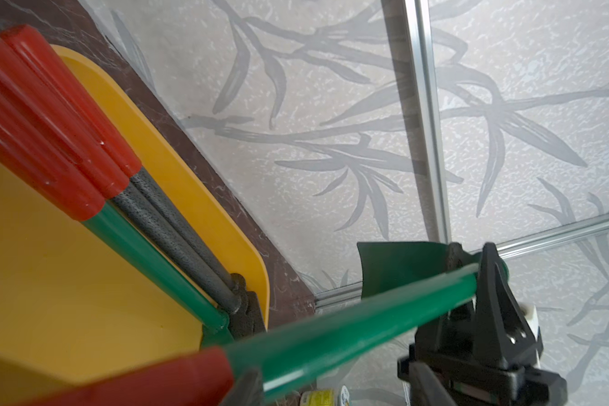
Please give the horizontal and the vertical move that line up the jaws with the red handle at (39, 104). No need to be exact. Left by 18 centimeters, up by 6 centimeters.
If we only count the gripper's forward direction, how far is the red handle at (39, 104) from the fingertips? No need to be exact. 13 centimeters.
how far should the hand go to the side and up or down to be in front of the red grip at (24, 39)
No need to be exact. Left by 19 centimeters, up by 9 centimeters.
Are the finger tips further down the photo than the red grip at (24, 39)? Yes.
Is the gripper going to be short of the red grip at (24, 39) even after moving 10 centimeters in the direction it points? Yes.
